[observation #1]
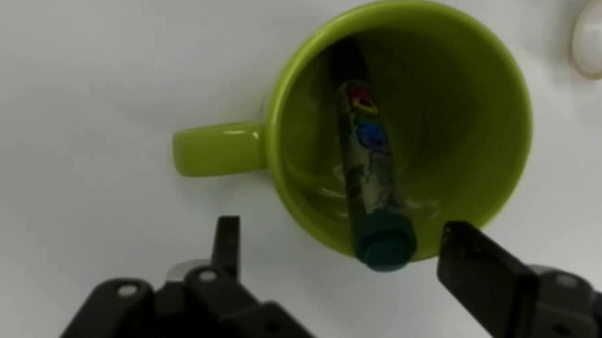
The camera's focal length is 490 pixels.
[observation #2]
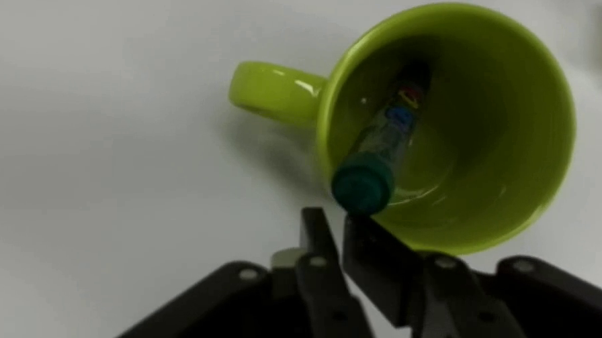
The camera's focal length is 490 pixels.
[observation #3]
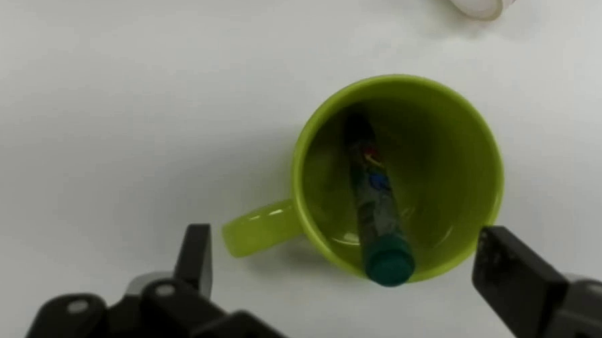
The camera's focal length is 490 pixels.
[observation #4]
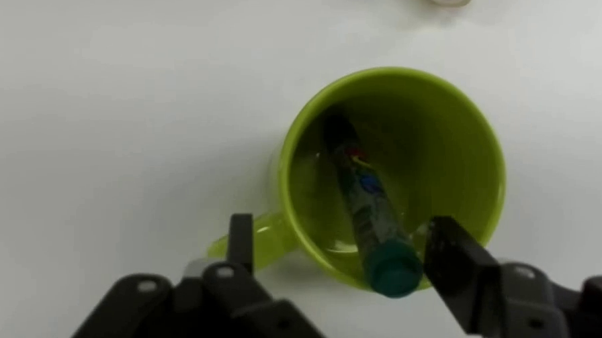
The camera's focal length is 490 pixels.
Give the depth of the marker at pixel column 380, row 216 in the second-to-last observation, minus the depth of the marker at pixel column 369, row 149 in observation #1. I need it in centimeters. 3.1 cm
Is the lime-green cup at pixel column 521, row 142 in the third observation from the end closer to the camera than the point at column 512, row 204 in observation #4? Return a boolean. True
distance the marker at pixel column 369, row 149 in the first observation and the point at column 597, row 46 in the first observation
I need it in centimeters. 14.0 cm
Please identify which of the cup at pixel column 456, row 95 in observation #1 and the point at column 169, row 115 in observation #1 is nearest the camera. The cup at pixel column 456, row 95 in observation #1
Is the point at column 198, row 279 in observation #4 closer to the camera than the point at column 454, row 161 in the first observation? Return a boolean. True
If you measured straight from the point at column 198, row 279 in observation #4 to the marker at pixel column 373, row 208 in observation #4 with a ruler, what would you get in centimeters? 9.4 cm
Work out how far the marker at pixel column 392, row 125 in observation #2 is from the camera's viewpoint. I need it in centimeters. 18.6 cm
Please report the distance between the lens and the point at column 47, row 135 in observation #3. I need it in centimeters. 28.0 cm
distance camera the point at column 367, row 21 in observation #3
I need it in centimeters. 29.8 cm
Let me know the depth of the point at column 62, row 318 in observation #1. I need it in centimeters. 24.9 cm
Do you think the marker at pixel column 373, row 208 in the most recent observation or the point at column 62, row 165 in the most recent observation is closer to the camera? The marker at pixel column 373, row 208 in the most recent observation
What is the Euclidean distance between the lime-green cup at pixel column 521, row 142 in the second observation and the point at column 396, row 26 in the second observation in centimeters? 6.9 cm
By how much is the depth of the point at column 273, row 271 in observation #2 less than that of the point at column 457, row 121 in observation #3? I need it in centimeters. 9.2 cm
